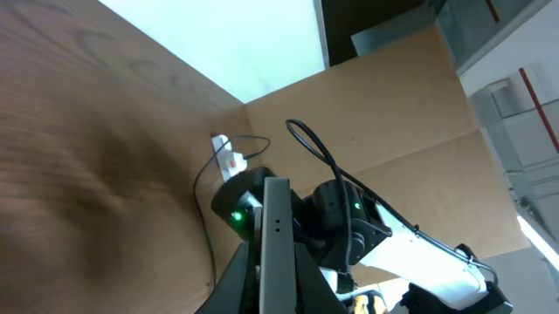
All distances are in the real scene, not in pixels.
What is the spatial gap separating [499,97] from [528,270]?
1607 mm

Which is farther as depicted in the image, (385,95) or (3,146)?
(385,95)

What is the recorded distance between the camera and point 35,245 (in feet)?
0.849

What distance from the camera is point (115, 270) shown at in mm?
330

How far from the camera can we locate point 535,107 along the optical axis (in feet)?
7.972

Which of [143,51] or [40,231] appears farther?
[143,51]

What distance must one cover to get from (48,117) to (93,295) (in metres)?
0.201

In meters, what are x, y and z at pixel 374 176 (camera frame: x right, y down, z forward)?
(0.325, 0.067, 0.994)

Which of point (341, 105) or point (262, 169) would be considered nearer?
point (262, 169)

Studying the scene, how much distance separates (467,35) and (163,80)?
8.958ft

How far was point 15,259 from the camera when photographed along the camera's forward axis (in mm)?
241

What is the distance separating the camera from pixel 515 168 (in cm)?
258.8

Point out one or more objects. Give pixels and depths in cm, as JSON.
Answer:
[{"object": "socket", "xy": [229, 160], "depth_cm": 70.4}]

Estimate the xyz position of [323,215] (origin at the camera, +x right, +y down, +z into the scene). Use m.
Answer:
(0.043, 0.059, 0.289)

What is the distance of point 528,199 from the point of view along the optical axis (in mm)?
2533

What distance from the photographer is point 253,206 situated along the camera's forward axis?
0.278m

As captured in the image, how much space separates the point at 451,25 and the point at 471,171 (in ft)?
7.319

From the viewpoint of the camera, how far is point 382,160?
990mm
